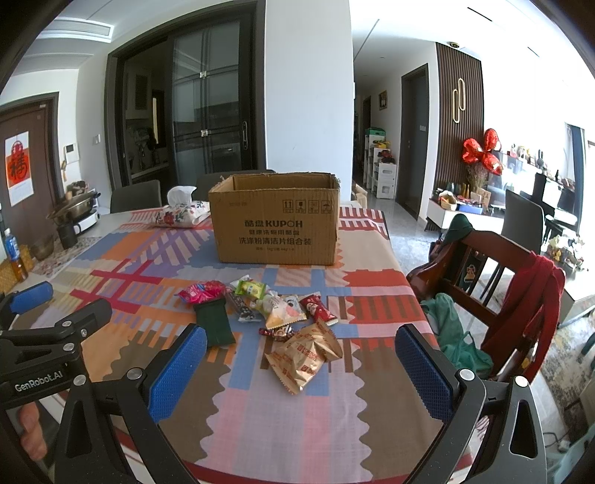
Between point (193, 362) and point (114, 184), the lens is nearest to point (193, 362).
Between point (106, 207) and point (448, 250), the object deeper in the scene is point (106, 207).
Along the camera's viewing axis, point (479, 235) is 45.7 cm out.
